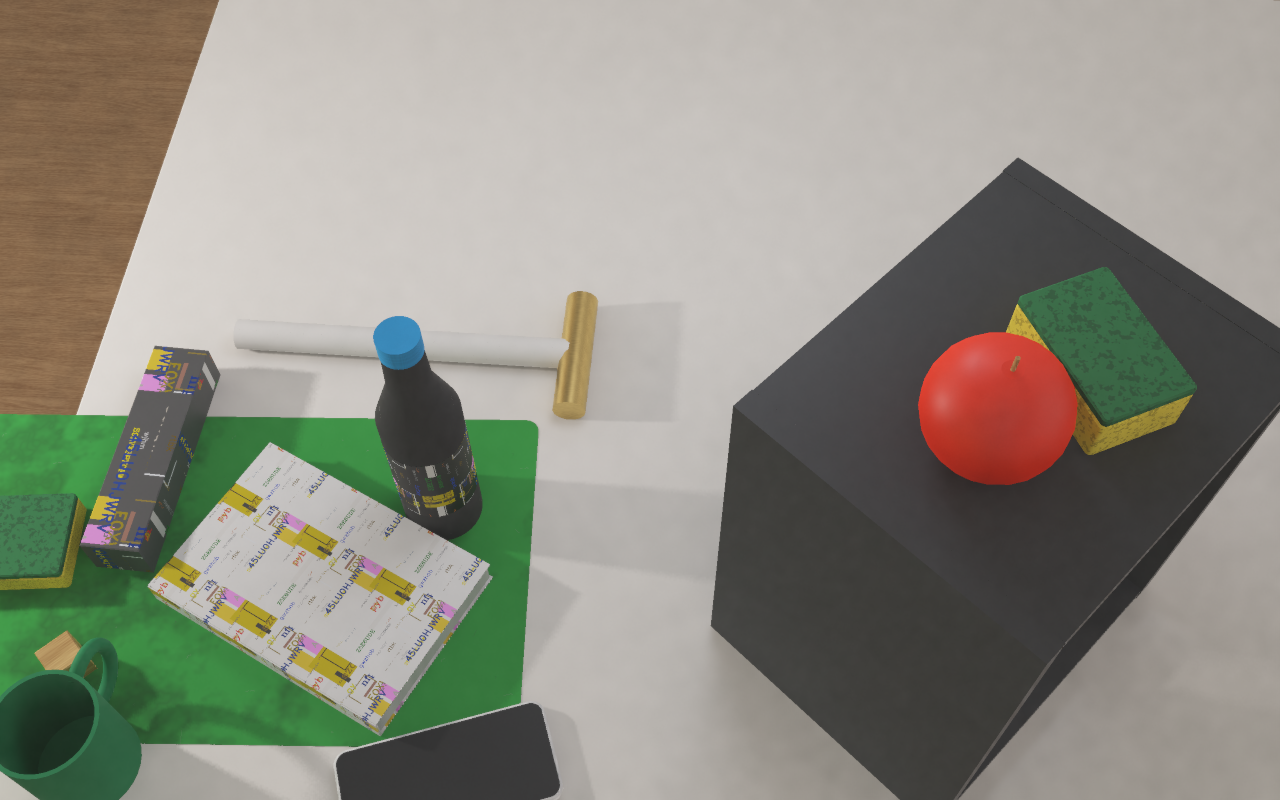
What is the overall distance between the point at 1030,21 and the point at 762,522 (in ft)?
2.503

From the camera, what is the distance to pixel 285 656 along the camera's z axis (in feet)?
3.112

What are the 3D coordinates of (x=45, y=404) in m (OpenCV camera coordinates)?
(-0.891, 0.007, 2.000)

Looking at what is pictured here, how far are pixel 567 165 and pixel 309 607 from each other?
1.575 feet

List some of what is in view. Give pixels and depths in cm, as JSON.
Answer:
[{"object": "box", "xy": [151, 460], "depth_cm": 101.8}, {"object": "phone", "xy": [458, 761], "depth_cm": 92.3}]

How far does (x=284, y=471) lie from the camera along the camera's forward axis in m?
1.029

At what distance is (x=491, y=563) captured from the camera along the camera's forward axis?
101.1 centimetres

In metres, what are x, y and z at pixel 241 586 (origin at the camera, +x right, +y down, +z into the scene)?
(-0.292, 0.137, 0.978)

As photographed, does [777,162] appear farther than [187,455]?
Yes

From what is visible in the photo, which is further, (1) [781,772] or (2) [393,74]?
(2) [393,74]

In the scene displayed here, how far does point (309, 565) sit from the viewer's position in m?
0.986

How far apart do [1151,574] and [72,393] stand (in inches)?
63.69

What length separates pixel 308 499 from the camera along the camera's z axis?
1.016 m

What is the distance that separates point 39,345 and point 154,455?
3.881 feet

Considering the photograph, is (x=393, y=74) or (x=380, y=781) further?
(x=393, y=74)

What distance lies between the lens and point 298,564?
3.237 feet

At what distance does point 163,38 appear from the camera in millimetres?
2418

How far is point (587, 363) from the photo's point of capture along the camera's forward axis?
3.558 ft
